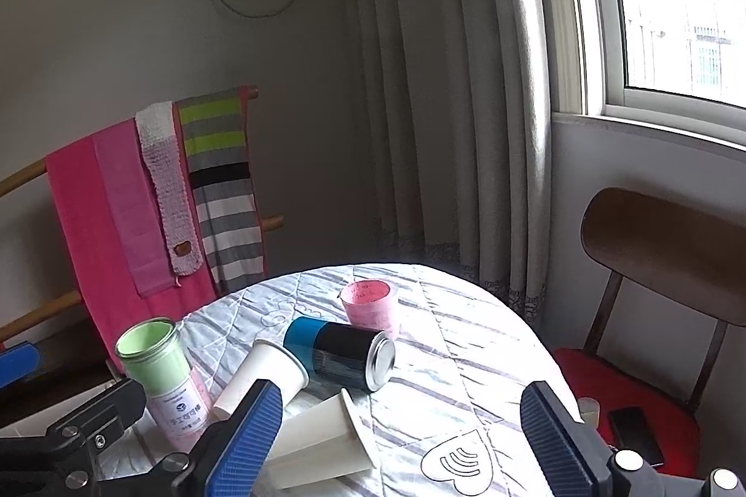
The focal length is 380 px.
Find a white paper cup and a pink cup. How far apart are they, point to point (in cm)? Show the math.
White paper cup: at (325, 442), depth: about 26.4 cm
Pink cup: at (370, 303), depth: about 41.9 cm
Offset across the image: about 10.1 cm
Depth offset = 41.9 - 26.4 = 15.5 cm
Distance = sqrt(offset across the image^2 + depth offset^2) = sqrt(10.1^2 + 15.5^2) = 18.5 cm
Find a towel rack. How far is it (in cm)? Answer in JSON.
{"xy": [73, 298], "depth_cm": 89.1}
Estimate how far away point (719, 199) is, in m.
0.52
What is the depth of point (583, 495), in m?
0.07
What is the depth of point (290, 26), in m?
1.22
